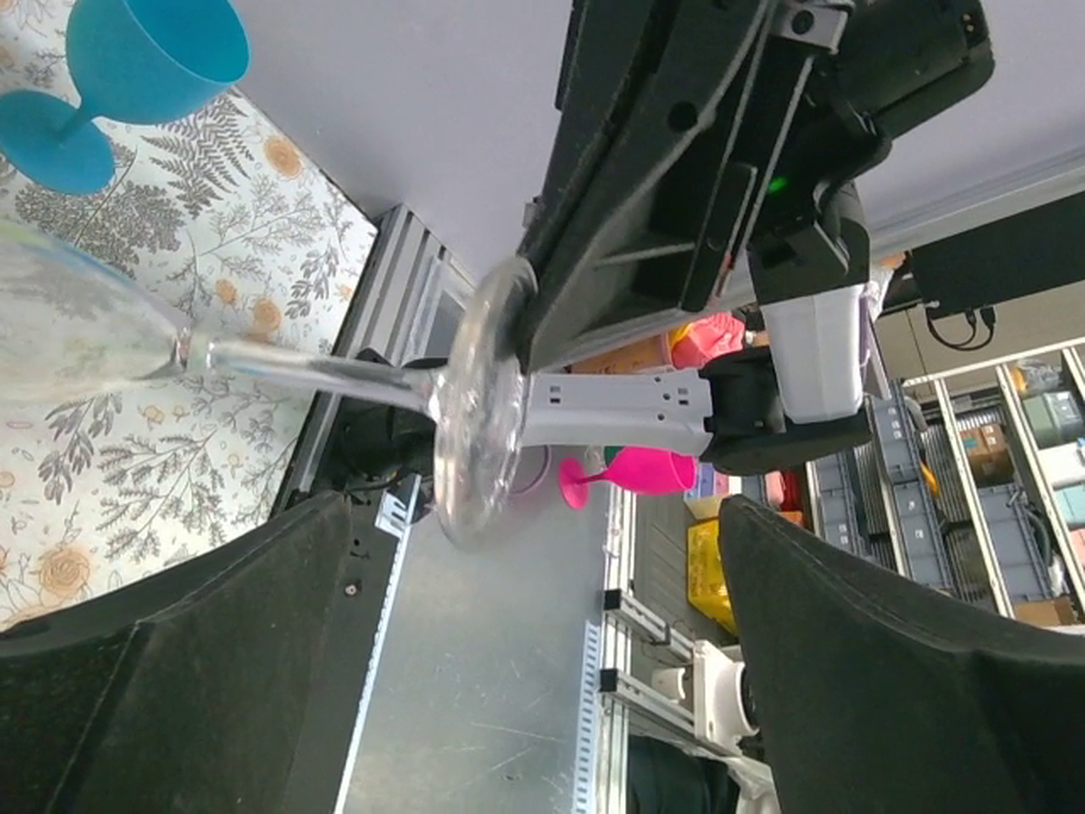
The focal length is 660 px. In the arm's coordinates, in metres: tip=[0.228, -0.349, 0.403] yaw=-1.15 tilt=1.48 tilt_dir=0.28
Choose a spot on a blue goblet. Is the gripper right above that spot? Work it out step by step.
Blue goblet: pixel (148, 60)
Spot straight below the gripper: (478, 512)
Offset right in the image ≈ -0.061 m
Offset up in the image ≈ 0.296 m
Image right, in the arm's axes = (cos(yaw), sin(yaw)) = (cos(-1.15), sin(-1.15)) = (0.408, -0.913)
Image up, in the arm's axes = (-sin(yaw), cos(yaw)) = (0.913, 0.408)
Move = offset right · image right + offset up · image up = -0.061 · (0.408, -0.913) + 0.296 · (0.913, 0.408) = (0.245, 0.176) m
Target = tip + move = (0.228, -0.349) + (0.245, 0.176) = (0.473, -0.173) m
Distance to move = √(0.245² + 0.176²) = 0.302 m
Lined up (within 0.02 m)? 0.302 ≥ 0.02, so no
